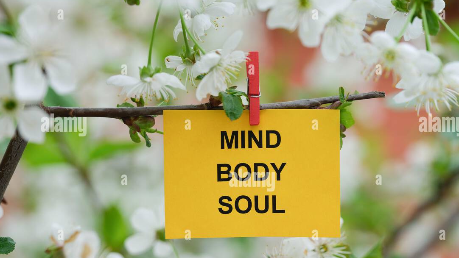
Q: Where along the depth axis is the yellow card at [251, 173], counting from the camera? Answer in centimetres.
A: 33.5 cm
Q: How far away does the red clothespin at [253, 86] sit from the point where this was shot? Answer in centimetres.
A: 32.0 cm
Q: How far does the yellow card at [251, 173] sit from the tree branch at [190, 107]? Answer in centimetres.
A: 4.2 cm
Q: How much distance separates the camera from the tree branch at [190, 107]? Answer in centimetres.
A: 32.8 cm
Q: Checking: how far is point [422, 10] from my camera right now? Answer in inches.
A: 11.8 in
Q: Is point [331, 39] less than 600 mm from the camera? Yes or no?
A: yes
